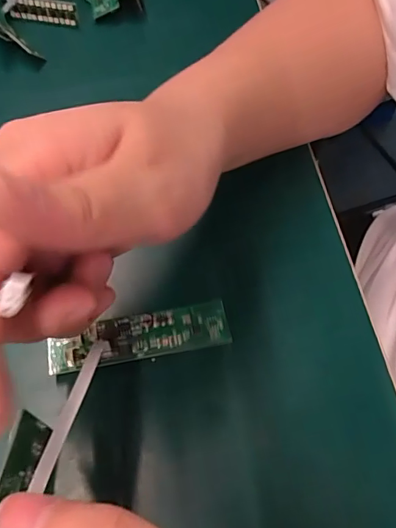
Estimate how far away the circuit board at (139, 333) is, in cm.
21.8
